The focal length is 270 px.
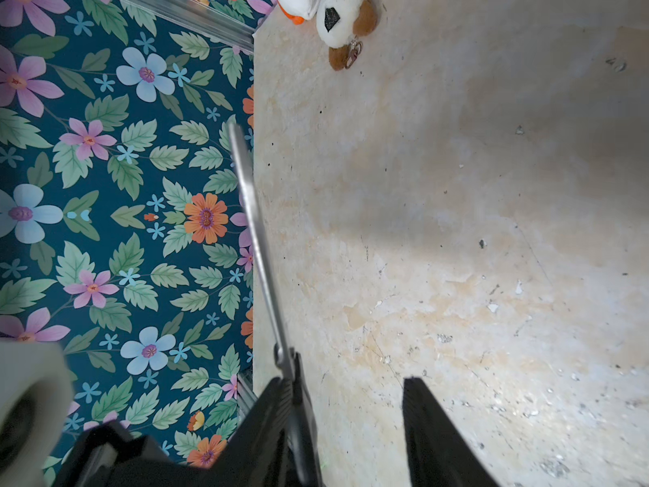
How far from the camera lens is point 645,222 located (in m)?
0.138

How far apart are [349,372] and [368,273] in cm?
11.9

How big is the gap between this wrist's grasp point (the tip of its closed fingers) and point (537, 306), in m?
0.162

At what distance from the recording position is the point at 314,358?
15.36 inches

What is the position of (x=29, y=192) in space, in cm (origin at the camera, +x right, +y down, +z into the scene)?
(-45.5, -7.4, 44.4)

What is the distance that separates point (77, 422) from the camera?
0.496 metres

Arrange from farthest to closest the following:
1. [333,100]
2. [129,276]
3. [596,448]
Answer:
1. [129,276]
2. [333,100]
3. [596,448]

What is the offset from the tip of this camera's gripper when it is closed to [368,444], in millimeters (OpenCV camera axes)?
(45, 164, 216)

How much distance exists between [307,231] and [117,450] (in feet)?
0.992

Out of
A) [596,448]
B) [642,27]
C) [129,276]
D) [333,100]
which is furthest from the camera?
[129,276]

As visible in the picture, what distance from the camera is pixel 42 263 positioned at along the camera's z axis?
18.03 inches

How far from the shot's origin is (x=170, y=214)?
0.544 metres

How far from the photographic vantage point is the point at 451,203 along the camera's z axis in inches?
8.83

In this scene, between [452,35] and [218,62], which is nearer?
[452,35]

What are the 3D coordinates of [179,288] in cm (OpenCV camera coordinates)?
(-28.7, 8.3, 56.2)

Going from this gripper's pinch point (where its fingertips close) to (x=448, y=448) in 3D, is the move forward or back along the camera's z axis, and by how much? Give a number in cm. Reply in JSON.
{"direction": "back", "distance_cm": 3.2}

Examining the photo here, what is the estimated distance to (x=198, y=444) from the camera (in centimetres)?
60.7

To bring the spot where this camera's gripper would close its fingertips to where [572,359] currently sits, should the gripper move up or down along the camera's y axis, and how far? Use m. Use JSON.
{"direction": "down", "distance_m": 0.019}

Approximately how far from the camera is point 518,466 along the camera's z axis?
191 millimetres

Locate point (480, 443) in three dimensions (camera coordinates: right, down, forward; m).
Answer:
(0.123, 0.147, 0.211)

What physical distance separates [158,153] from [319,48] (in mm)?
357

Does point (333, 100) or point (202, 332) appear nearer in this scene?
point (333, 100)

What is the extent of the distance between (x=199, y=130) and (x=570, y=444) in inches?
25.84

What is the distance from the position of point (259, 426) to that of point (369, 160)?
0.268 metres

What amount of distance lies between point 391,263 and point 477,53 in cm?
17.9

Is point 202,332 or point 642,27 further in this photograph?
point 202,332

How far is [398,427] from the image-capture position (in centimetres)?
27.5
